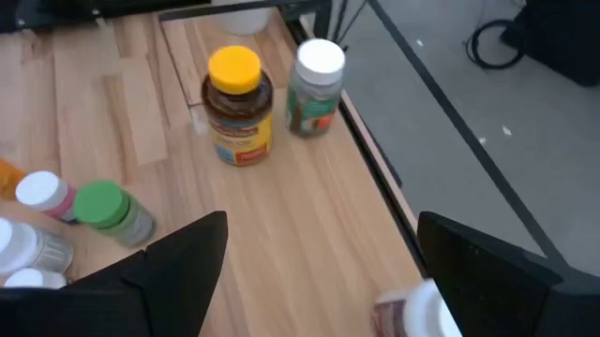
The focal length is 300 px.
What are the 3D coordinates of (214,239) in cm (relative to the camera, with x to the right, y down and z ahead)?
(-2.6, 2.1, 9.2)

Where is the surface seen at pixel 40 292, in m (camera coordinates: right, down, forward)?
(-0.032, 0.015, 0.038)

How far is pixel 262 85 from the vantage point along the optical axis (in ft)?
0.973

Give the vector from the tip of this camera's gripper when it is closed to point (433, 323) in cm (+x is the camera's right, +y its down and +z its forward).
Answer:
(8.0, 8.4, 9.3)

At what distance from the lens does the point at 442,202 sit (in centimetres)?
131.6

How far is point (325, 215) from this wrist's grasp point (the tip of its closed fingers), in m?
0.253

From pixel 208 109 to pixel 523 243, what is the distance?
1.453m

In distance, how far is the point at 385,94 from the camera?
5.163 feet

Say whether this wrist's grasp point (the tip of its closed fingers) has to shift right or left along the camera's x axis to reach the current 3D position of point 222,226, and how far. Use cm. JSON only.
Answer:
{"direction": "left", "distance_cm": 3.6}

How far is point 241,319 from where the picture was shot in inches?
11.96

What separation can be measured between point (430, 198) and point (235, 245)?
3.858 ft

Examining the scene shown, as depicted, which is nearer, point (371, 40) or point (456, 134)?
point (456, 134)

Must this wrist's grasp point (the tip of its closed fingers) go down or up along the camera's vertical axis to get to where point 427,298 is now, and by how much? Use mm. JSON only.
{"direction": "down", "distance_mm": 72}

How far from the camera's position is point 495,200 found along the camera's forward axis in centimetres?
133.9

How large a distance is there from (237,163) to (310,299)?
17.4cm

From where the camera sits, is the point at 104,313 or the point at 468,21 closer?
the point at 104,313

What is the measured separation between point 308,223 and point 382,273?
97 mm

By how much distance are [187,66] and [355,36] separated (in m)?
1.493

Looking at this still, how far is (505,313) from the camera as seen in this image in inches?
2.70

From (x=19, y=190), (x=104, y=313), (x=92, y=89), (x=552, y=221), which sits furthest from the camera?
(x=552, y=221)

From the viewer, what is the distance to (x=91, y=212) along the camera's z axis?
0.285m

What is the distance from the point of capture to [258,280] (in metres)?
0.320

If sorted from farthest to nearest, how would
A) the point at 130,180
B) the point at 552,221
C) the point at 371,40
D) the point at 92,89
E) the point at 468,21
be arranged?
1. the point at 468,21
2. the point at 371,40
3. the point at 552,221
4. the point at 92,89
5. the point at 130,180

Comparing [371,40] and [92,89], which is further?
[371,40]

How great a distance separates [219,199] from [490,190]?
1389mm

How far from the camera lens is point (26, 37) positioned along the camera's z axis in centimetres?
49.8

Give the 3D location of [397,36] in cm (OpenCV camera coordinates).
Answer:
(58.3, -79.8, 179.6)
